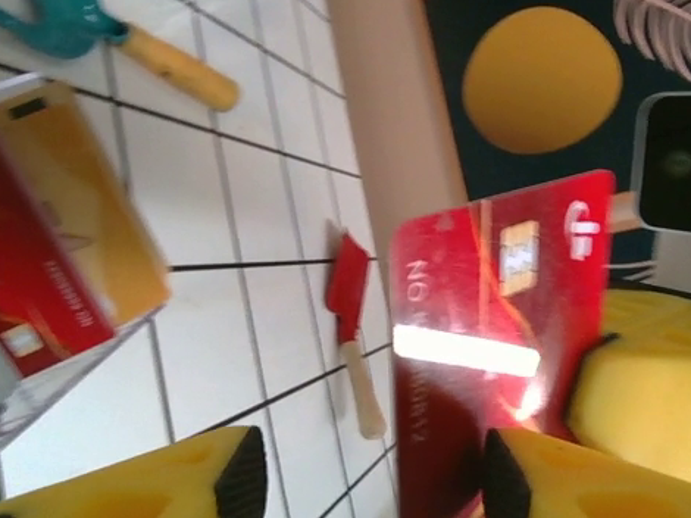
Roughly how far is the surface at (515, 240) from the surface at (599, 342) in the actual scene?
Roughly 3.6 cm in a straight line.
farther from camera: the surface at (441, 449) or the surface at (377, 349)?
The surface at (377, 349) is deeper.
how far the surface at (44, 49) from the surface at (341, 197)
Best guess: 37.5 cm.
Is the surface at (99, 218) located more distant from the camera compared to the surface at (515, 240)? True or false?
true
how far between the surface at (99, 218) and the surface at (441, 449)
Approximately 17.4 cm.
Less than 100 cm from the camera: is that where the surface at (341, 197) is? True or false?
true
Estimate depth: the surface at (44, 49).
Maybe 29.2 cm.
